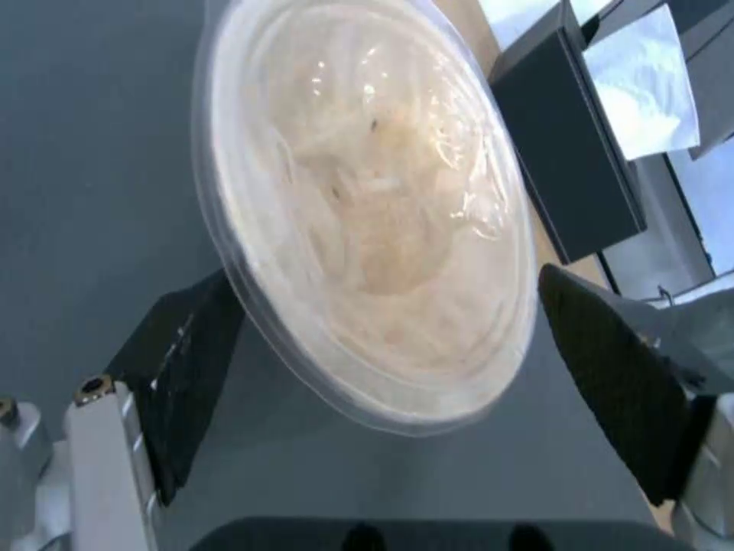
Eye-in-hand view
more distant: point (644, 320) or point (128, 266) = point (128, 266)
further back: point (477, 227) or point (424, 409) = point (477, 227)
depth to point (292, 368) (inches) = 6.7
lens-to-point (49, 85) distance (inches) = 5.3
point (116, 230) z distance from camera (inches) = 5.4
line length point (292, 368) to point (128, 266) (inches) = 2.8
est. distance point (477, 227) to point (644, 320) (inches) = 5.1
